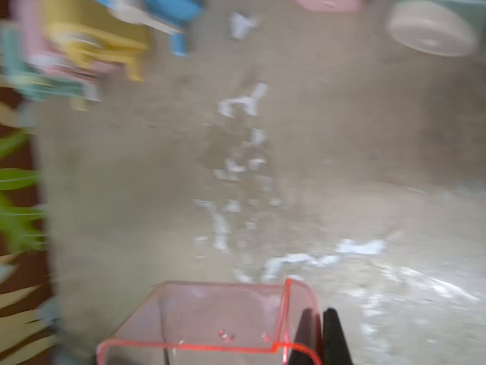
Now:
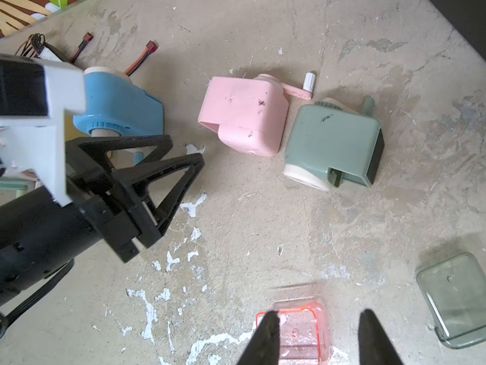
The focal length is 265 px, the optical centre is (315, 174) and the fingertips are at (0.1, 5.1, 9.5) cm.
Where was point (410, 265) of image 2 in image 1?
out of view
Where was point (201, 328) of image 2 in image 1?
[275, 245]
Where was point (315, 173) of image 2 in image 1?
[462, 10]
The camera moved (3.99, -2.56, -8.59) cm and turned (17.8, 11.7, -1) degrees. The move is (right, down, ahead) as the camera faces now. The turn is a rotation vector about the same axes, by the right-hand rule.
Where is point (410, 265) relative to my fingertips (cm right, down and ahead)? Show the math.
Same point in image 1: out of view, so can't triangulate
Depth ≈ 24.3 cm
Right of the camera ≈ 8.7 cm
Down from the camera ≈ 7.7 cm
From the fingertips = (right, down, depth) − fingertips = (8.7, 7.7, 24.3) − (0.1, 5.1, 9.5) = (8.6, 2.6, 14.8) cm
Between the fingers? no
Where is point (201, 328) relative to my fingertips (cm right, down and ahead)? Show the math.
Same point in image 1: (275, 245)
Lens distortion: small, but non-square pixels can throw off triangulation
Depth ≈ 29.1 cm
Right of the camera ≈ -12.6 cm
Down from the camera ≈ 15.7 cm
From the fingertips = (right, down, depth) − fingertips = (-12.6, 15.7, 29.1) − (0.1, 5.1, 9.5) = (-12.7, 10.6, 19.6) cm
Between the fingers? no
